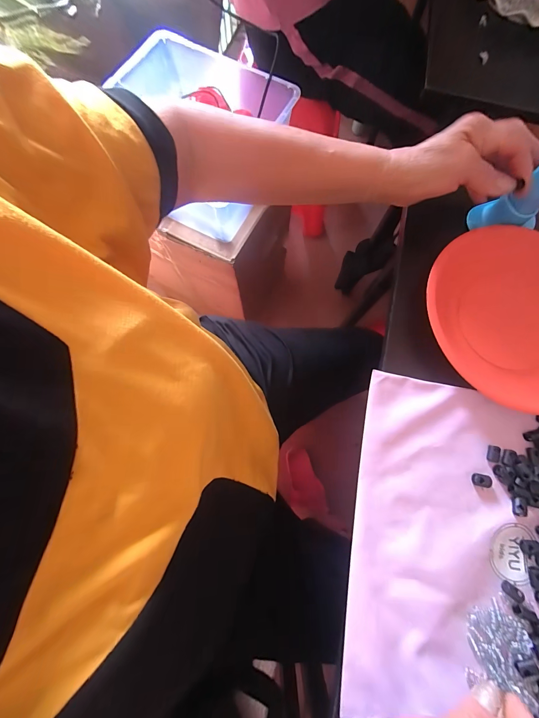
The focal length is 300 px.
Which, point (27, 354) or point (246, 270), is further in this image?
point (246, 270)

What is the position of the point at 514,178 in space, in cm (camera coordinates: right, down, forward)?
(23.4, -17.4, 25.7)

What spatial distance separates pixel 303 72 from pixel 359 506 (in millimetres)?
869

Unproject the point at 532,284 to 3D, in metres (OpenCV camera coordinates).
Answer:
(0.286, -0.083, 0.298)

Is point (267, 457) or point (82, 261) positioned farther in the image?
point (267, 457)

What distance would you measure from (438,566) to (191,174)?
0.439m

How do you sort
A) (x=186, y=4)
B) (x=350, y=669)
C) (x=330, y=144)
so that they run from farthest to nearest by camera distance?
(x=186, y=4)
(x=330, y=144)
(x=350, y=669)

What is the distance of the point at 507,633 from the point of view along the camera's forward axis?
0.244 meters

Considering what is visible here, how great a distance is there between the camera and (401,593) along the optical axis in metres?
0.254

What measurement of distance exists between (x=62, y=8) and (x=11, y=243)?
3.151ft

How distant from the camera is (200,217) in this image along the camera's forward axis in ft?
1.782

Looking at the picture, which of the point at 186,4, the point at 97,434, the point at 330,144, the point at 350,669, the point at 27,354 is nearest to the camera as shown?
the point at 27,354

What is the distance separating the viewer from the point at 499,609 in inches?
9.77

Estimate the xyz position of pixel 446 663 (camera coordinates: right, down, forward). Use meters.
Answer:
(0.142, 0.239, 0.243)

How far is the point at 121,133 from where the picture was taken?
0.714ft

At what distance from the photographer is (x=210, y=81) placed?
0.584 metres

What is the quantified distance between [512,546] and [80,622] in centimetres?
32.3

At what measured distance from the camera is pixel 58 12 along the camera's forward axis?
66.4 centimetres

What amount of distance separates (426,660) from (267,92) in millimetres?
825

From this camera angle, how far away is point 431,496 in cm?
26.9

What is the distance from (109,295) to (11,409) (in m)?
0.070

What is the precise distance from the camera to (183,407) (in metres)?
0.198

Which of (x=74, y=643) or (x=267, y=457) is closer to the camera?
(x=74, y=643)
